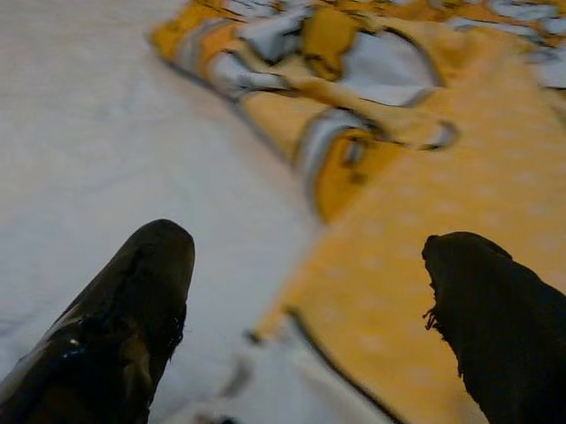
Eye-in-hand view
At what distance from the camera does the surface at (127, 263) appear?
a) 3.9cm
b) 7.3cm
b) 7.3cm
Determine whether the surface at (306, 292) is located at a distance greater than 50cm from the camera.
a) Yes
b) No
b) No
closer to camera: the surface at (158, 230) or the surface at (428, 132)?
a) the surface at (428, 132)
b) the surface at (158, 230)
b) the surface at (158, 230)
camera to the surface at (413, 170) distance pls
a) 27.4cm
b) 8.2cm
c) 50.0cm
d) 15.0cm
a) 27.4cm
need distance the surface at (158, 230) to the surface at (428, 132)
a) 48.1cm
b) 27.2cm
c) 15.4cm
b) 27.2cm
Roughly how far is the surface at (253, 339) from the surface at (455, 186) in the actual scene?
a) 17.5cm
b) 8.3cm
a) 17.5cm
